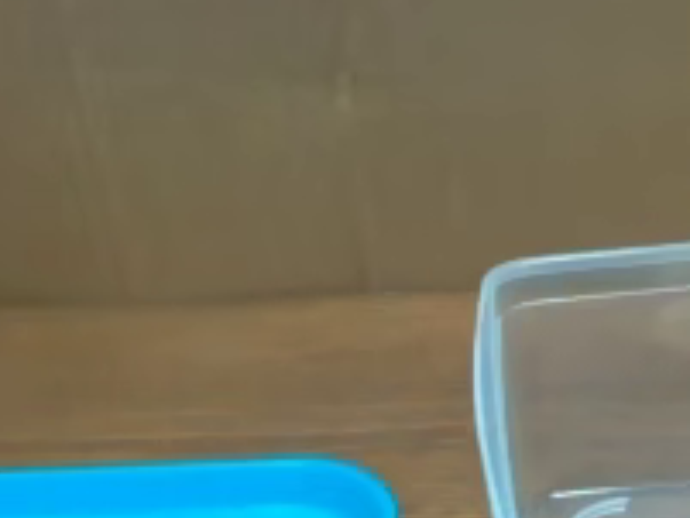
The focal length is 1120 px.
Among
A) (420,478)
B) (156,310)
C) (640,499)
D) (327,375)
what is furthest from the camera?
(156,310)

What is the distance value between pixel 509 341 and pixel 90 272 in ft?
1.216

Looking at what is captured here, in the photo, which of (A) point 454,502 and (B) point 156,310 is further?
(B) point 156,310

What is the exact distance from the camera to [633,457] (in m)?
0.429

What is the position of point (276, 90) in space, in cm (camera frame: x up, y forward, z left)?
(9.2, 62.8, 3.6)

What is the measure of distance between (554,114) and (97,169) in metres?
0.268

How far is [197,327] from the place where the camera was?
655mm

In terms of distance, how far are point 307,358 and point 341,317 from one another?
0.049 m

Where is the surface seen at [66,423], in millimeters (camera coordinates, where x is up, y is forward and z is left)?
(-82, 564, 136)

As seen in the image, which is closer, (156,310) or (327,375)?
(327,375)

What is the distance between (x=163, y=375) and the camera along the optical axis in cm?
60.3

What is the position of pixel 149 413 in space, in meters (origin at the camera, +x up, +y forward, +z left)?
(-0.078, 0.564, 0.096)

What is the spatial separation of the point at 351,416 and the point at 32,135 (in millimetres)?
275

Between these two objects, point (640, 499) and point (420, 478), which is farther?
point (420, 478)

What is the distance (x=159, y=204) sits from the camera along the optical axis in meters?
0.674

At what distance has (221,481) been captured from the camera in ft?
1.548

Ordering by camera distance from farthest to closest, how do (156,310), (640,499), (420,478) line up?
1. (156,310)
2. (420,478)
3. (640,499)

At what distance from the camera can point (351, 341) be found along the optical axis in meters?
0.608

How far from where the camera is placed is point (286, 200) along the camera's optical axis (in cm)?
65.5

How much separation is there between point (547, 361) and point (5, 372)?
34.2cm

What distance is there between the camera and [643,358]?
412mm

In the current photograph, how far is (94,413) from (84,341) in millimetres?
93

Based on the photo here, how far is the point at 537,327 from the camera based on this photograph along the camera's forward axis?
15.90 inches
